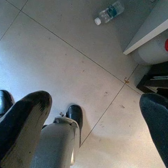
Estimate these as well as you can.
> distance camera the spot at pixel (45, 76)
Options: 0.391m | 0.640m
0.640m
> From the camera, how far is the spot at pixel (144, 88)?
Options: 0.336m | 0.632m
0.632m
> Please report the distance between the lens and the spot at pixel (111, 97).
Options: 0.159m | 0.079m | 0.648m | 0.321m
0.648m
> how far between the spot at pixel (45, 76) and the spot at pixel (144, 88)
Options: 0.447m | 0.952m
0.447m
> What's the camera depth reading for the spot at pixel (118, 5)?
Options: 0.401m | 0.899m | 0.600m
0.600m
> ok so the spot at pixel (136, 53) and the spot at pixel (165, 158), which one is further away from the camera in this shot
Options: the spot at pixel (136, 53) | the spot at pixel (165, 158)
the spot at pixel (136, 53)
